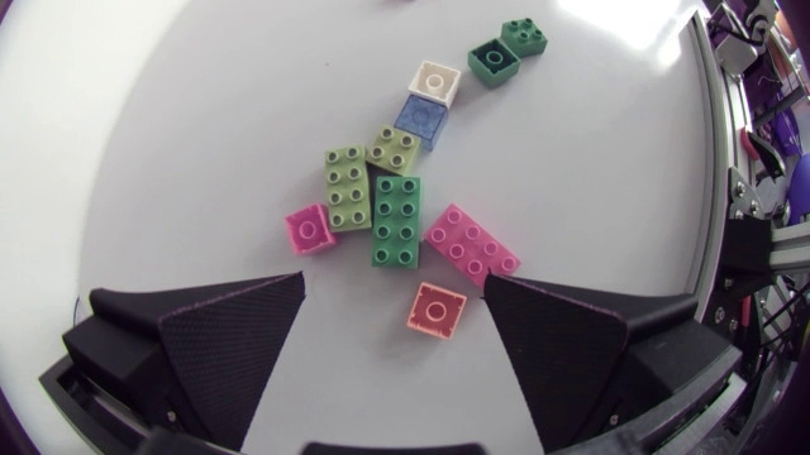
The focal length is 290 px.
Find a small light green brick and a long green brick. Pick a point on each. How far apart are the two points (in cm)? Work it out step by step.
Small light green brick: at (347, 176), depth: about 20.6 cm
Long green brick: at (395, 244), depth: about 19.0 cm
Gap in the image plane: about 5.8 cm
Depth gap = 20.6 - 19.0 = 1.6 cm
Straight-line distance = sqrt(gap in the image plane^2 + depth gap^2) = sqrt(5.8^2 + 1.6^2) = 6.0 cm
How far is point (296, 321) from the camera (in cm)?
21.6
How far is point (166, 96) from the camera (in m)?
0.315
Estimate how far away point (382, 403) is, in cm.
19.1
